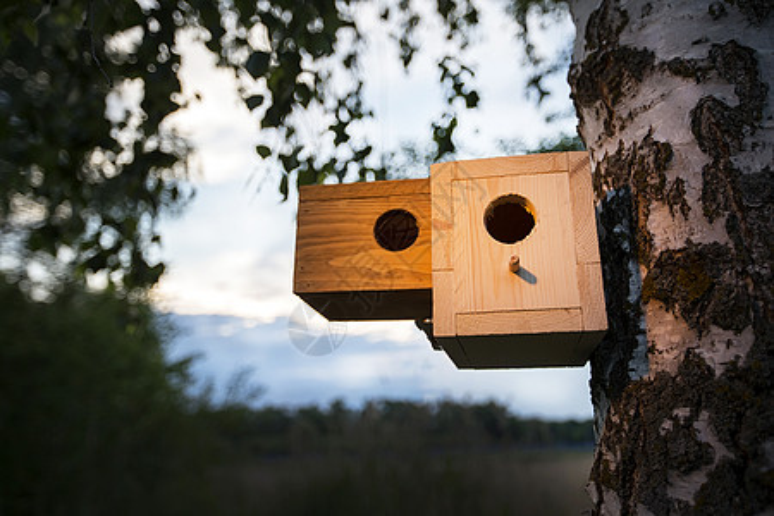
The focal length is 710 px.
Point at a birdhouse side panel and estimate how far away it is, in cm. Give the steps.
Location: (358, 248)
Endpoints: (296, 246), (430, 246)
Apparent size = 430 - 296 = 134 px
Real size ~ 12.3 cm
Depth = focal length * real size / apparent size = 710 * 12.3 / 134 = 65.2 cm
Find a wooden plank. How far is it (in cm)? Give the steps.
Location: (532, 251)
Endpoints: (509, 308), (522, 176)
Apparent size = sqrt((522 - 509)**2 + (308 - 176)**2) = 133 px
Real size ~ 10.8 cm
Depth = focal length * real size / apparent size = 710 * 10.8 / 133 = 57.7 cm
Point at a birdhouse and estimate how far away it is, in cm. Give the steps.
Location: (516, 262)
Endpoints: (509, 159), (523, 365)
Apparent size = sqrt((523 - 509)**2 + (365 - 159)**2) = 206 px
Real size ~ 16.9 cm
Depth = focal length * real size / apparent size = 710 * 16.9 / 206 = 58.2 cm
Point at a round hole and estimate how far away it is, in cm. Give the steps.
Location: (509, 219)
Endpoints: (484, 224), (534, 210)
Apparent size = sqrt((534 - 484)**2 + (224 - 210)**2) = 52 px
Real size ~ 5.5 cm
Depth = focal length * real size / apparent size = 710 * 5.5 / 52 = 75.1 cm
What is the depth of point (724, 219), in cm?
50.3
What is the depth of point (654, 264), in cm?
53.1
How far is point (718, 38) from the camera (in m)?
0.55
